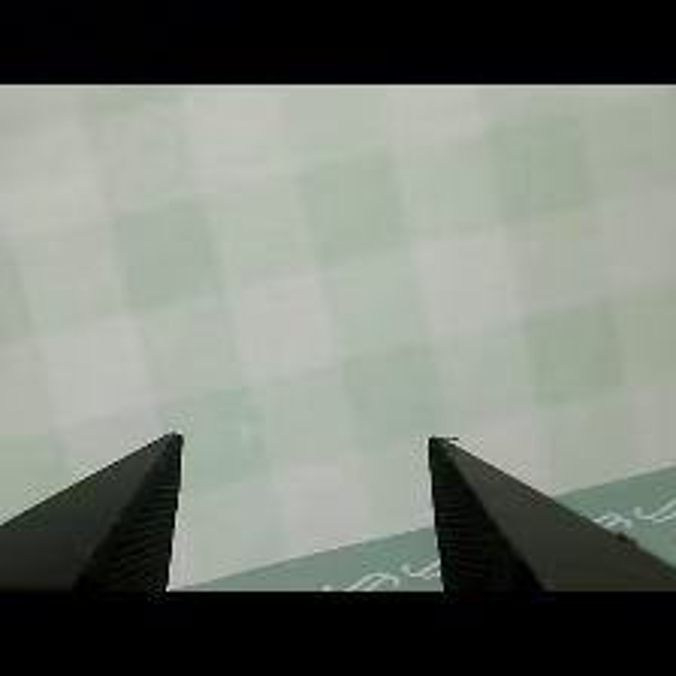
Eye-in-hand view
Pixel (x=285, y=164) is at a depth of 29 cm.
The scene depth at pixel (x=553, y=481) is 32 cm.
Pixel (x=647, y=345) lies at roughly 31 cm from the camera.
The straight-line distance between pixel (x=79, y=113) and pixel (x=285, y=164) is 8 cm.
The distance separating pixel (x=647, y=345) and pixel (x=218, y=487) is roughly 19 cm.
